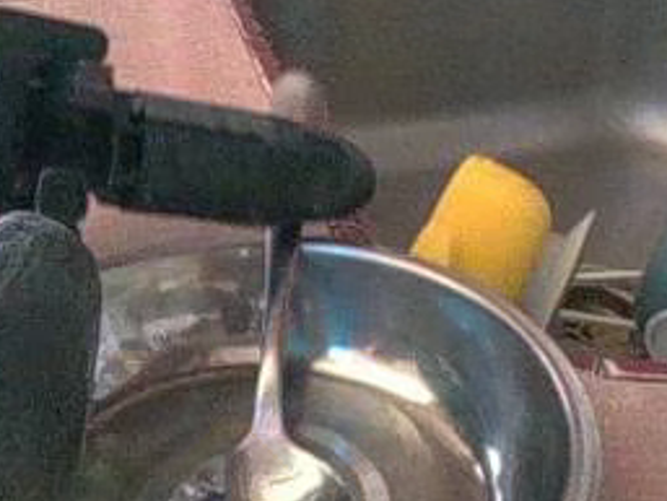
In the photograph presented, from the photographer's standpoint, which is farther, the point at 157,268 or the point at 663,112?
the point at 663,112

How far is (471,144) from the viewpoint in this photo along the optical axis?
66.8cm

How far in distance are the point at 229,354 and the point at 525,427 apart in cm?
8.3

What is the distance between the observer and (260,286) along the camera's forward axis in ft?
0.90

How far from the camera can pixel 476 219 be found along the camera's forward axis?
0.46 meters

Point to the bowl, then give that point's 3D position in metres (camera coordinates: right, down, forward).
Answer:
[484,458], at (0.035, 0.048, 0.244)

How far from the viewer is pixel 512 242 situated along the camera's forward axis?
45.7cm

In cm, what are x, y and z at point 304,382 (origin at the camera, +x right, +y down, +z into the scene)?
(-0.7, 3.3, 26.8)

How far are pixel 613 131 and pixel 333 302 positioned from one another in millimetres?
459

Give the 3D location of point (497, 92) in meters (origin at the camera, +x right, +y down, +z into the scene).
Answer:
(0.106, -0.104, 0.670)

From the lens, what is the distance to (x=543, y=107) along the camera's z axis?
681 millimetres

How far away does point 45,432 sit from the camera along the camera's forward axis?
3.43 inches

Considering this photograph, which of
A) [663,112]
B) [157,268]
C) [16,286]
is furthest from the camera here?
[663,112]

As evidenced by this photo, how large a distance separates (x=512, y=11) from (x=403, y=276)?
425 mm

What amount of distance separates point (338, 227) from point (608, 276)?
11.54 inches

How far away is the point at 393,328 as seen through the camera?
26.6 cm

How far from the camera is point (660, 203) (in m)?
0.63
